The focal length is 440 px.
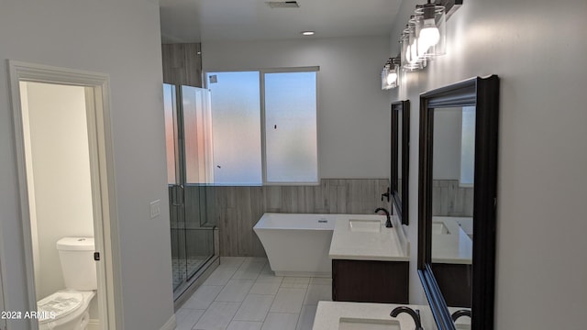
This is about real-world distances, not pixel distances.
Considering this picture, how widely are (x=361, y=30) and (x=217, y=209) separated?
9.45 ft

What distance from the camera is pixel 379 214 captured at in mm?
5398

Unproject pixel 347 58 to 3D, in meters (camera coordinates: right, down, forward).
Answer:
(0.66, -1.32, 5.38)

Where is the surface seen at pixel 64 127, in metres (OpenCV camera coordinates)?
(-1.91, -0.31, 3.63)

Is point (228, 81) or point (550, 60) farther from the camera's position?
point (228, 81)

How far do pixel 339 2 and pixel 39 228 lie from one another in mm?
3217

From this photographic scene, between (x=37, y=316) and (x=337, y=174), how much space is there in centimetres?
386

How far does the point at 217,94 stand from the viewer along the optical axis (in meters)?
5.69

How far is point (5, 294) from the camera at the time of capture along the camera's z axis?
201 centimetres

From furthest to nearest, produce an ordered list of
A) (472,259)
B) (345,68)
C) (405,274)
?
(345,68) > (405,274) > (472,259)

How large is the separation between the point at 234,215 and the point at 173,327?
2058 millimetres

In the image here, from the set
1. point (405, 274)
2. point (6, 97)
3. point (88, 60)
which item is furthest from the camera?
point (405, 274)

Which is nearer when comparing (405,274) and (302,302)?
(405,274)

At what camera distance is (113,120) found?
9.48ft

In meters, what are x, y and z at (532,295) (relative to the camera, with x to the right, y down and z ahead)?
(0.47, 0.26, 0.86)

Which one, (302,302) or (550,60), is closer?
(550,60)

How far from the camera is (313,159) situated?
18.4 ft

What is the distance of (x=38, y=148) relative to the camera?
3623 mm

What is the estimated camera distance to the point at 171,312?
380 cm

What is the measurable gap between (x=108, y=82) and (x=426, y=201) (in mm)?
2112

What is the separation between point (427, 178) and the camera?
6.62ft

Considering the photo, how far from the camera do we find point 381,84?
5.28 m

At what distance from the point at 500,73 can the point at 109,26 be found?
8.44ft
